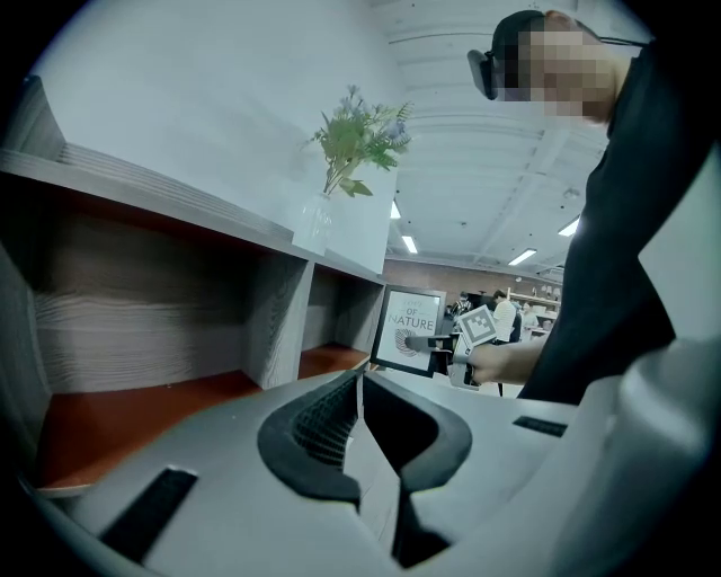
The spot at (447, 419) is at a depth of 5.5 centimetres.
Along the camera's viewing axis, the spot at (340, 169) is 26.9 centimetres out.
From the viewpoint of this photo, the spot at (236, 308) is 24.2 centimetres away.
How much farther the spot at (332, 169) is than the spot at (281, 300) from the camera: 6.8 centimetres.
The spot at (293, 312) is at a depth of 20.1 centimetres.
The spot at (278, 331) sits 21.1 centimetres from the camera.
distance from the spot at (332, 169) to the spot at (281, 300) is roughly 25.4 centimetres
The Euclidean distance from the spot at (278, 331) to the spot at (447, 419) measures 21.4 centimetres.
